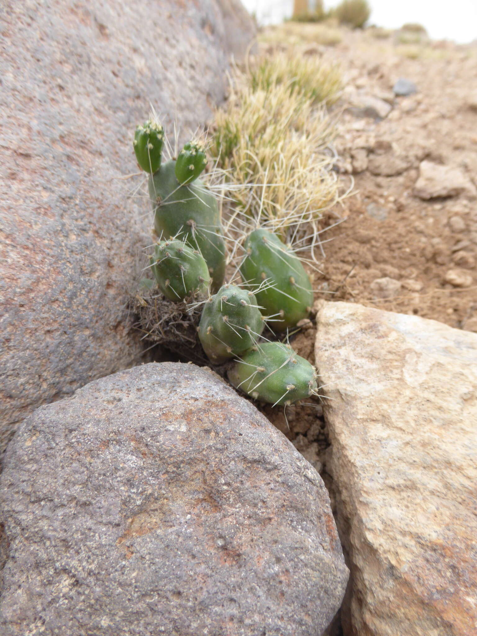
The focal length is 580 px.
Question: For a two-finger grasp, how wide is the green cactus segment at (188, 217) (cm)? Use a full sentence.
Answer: From the image, the width of the green cactus segment at (188, 217) is estimated at 3.0 centimetres.

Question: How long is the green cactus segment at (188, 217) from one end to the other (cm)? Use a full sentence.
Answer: Lengthwise, the green cactus segment at (188, 217) comes in at around 5.7 centimetres.

